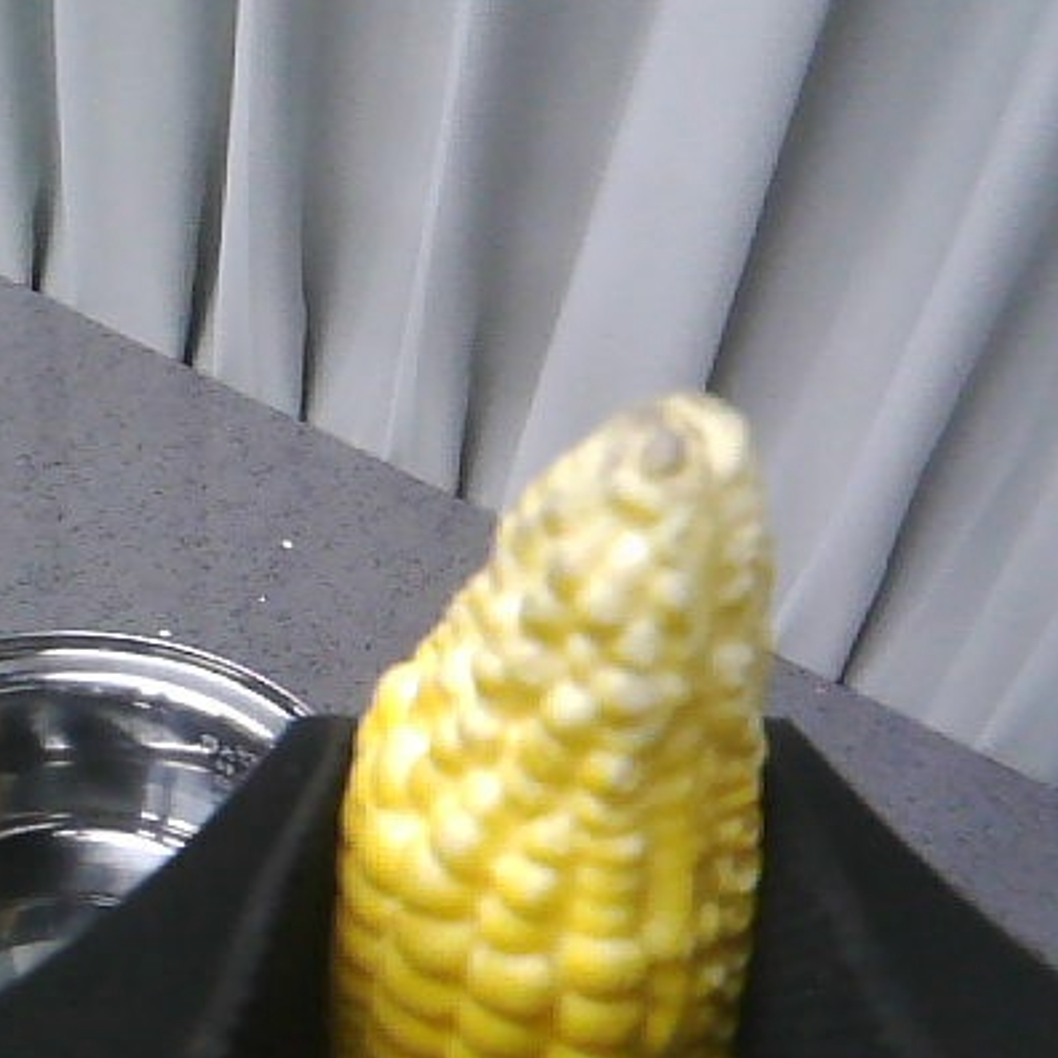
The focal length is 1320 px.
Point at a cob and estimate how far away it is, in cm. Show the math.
Pixel: (551, 818)
Edges: (353, 766), (757, 806)
Span in the image = sqrt((757 - 353)^2 + (806 - 766)^2) = 406 px
Actual span ≈ 3.1 cm
Depth = focal length * actual span / span in the image = 1320 * 3.1 / 406 = 10.1 cm
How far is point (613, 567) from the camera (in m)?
0.093
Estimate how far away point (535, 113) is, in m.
0.664
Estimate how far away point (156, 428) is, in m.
0.805
